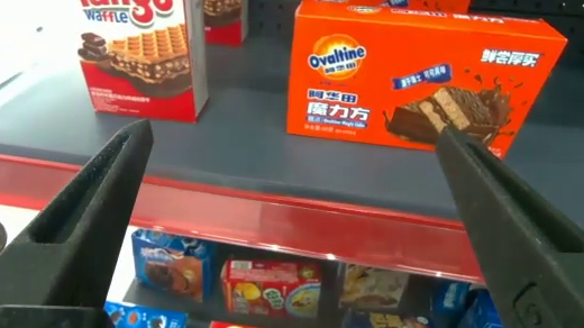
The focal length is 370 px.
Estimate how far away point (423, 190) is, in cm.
25.6
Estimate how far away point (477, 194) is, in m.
0.100
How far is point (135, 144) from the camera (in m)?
0.106
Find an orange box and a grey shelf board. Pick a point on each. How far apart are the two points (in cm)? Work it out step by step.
Orange box: at (403, 72), depth ≈ 25.8 cm
Grey shelf board: at (236, 152), depth ≈ 28.0 cm
Offset in the image plane ≈ 13.1 cm
Depth offset = 28.0 − 25.8 = 2.2 cm
Straight-line distance = √(offset in the image plane² + depth offset²) = √(13.1² + 2.2²) = 13.3 cm
